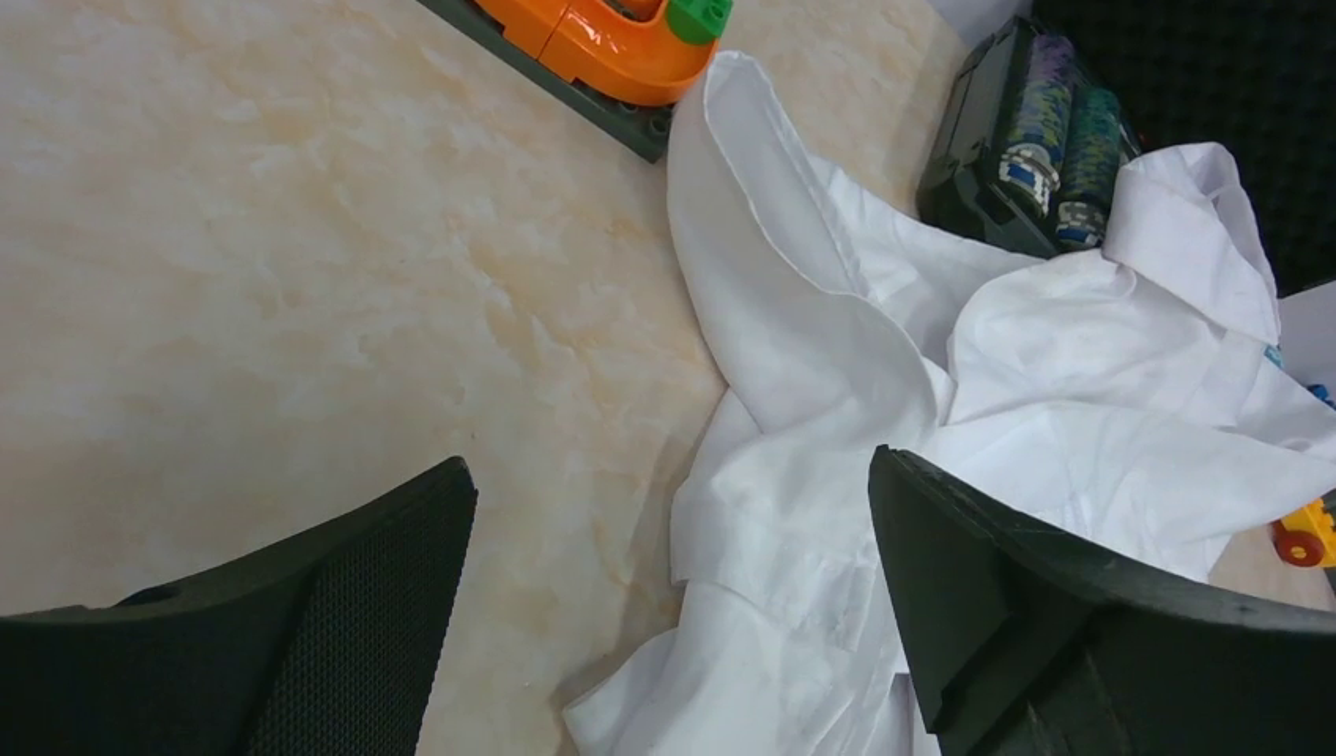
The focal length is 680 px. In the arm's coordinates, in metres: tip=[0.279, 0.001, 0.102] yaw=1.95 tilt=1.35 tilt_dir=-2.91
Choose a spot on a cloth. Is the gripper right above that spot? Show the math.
Cloth: at (1068, 374)
Where the gripper would land: (526, 538)
Offset right in the image ≈ 0.269 m
Offset up in the image ≈ 0.108 m
Image right, in the arm's axes = (cos(yaw), sin(yaw)) = (cos(1.95), sin(1.95)) = (-0.370, 0.929)
Image up, in the arm's axes = (-sin(yaw), cos(yaw)) = (-0.929, -0.370)
Move = offset right × image right + offset up × image up = 0.269 × (-0.370, 0.929) + 0.108 × (-0.929, -0.370) = (-0.200, 0.210) m
Target = tip + move = (0.279, 0.001) + (-0.200, 0.210) = (0.079, 0.211) m
Distance to move = √((-0.200)² + 0.210²) = 0.290 m
Lined up (within 0.02 m)? 0.290 ≥ 0.02, so no
